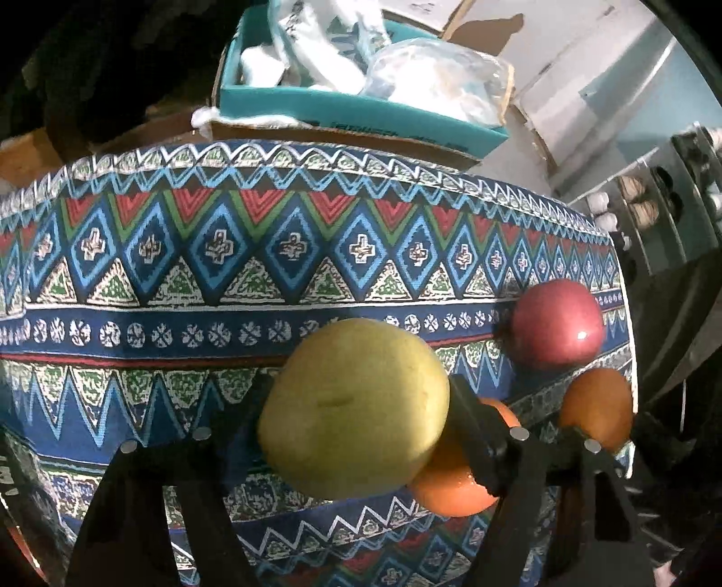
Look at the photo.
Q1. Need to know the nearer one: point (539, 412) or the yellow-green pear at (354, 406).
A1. yellow-green pear at (354, 406)

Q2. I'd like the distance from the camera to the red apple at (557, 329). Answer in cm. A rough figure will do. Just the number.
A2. 13

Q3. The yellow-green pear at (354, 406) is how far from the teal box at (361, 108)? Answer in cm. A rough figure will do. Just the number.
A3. 26

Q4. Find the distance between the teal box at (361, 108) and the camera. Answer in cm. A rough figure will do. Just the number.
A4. 22

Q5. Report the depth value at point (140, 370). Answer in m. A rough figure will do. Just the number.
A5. 0.09

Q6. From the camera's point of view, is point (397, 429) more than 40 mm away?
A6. yes

